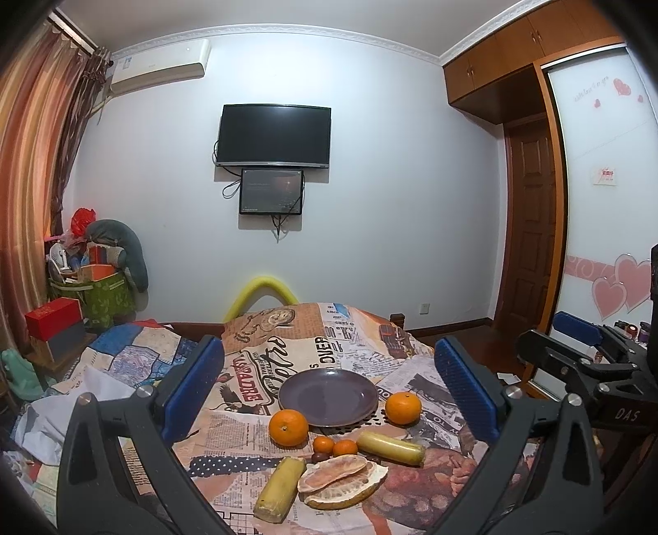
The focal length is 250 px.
(1) How far back from the lens is the spot at column 385, row 147 (metres)?
Solution: roughly 1.68m
(2) Determine whether the spot at column 191, row 256 is positioned at a distance of less than 3m from the camera. True or false?
Solution: true
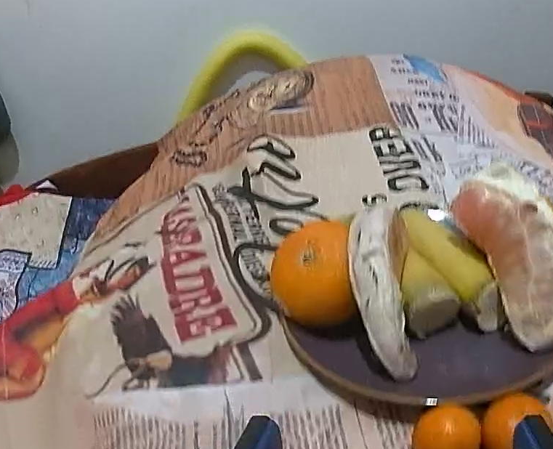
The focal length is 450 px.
(3) How far back from the lens is the spot at column 273, row 306 (metres)?
Solution: roughly 0.29m
(4) Determine whether the spot at column 360, row 431 is positioned at a distance of less than 0.41m from the camera. True or false?
Solution: true
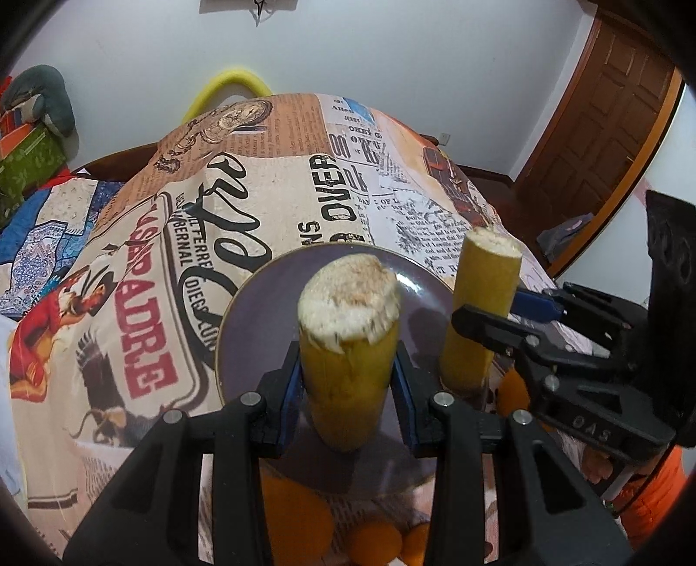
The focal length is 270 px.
(5) How far back from the lens is the spot at column 259, row 372 (metres)?
Solution: roughly 0.16m
(6) Determine whether the spot at column 252, row 345 is positioned at a distance of less than 0.4m from the camera. True or false?
Solution: true
